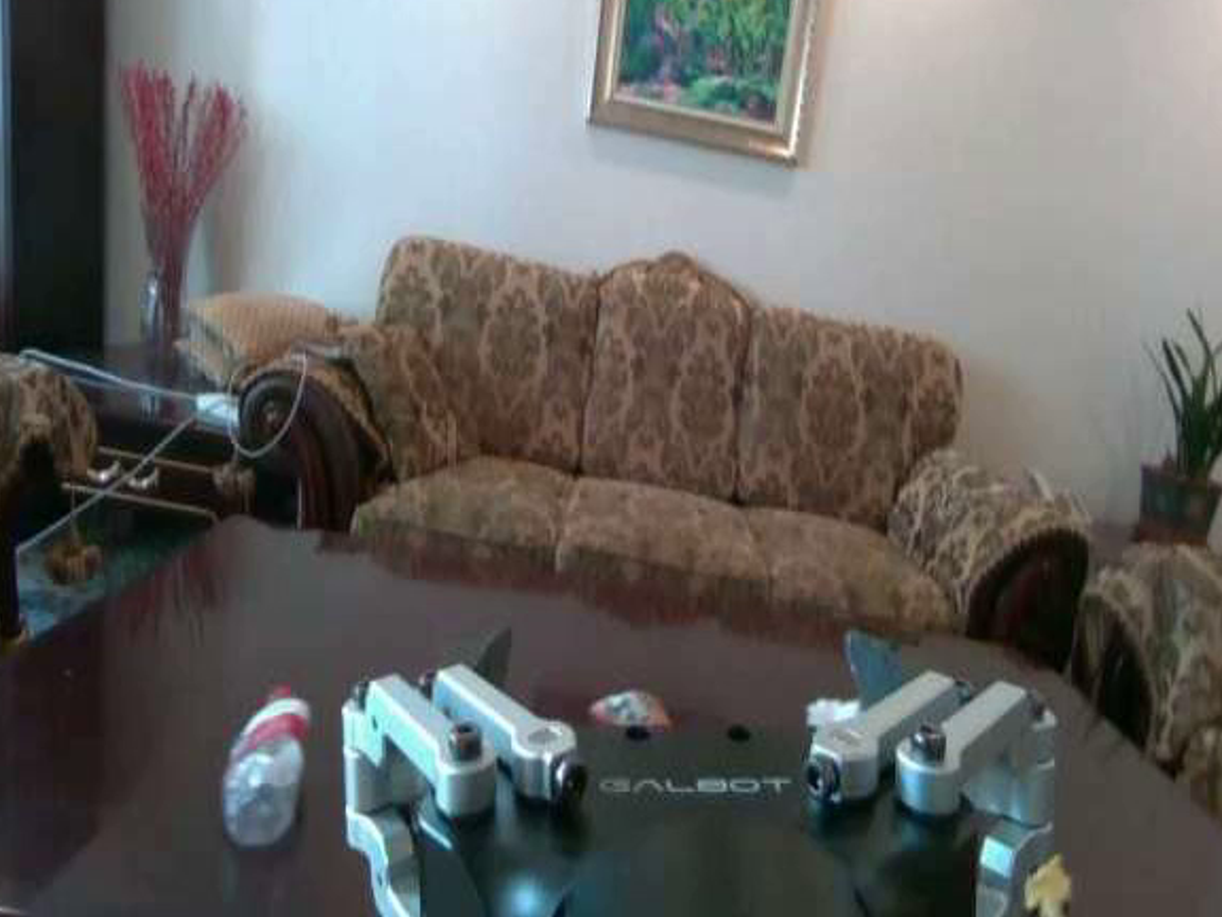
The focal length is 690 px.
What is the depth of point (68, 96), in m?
2.454
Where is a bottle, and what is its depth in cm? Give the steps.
Location: (259, 790)
Edges: (230, 762), (301, 773)
Apparent span = sqrt((301 - 230)**2 + (773 - 762)**2) = 72 px
Actual span ~ 7.0 cm
Depth = focal length * actual span / apparent span = 690 * 7.0 / 72 = 67.1 cm
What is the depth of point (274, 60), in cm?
262.7
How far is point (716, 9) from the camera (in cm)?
258.9
